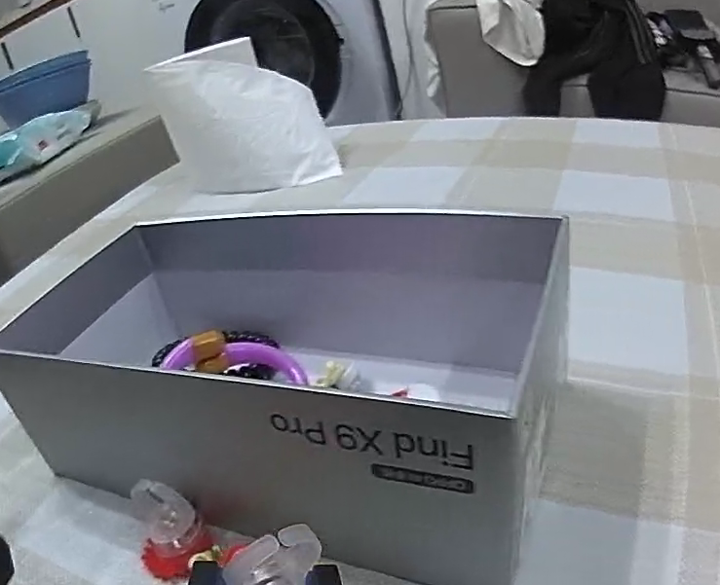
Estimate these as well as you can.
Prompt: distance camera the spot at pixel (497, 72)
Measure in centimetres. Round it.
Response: 115 centimetres

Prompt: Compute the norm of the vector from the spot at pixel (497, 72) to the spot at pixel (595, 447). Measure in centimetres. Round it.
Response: 111 centimetres

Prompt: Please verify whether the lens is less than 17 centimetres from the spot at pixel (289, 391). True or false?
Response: True

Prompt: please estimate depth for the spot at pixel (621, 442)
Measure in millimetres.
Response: 181 millimetres

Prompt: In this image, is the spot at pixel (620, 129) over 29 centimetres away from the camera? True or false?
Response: True

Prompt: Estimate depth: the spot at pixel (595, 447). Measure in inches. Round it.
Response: 7 inches

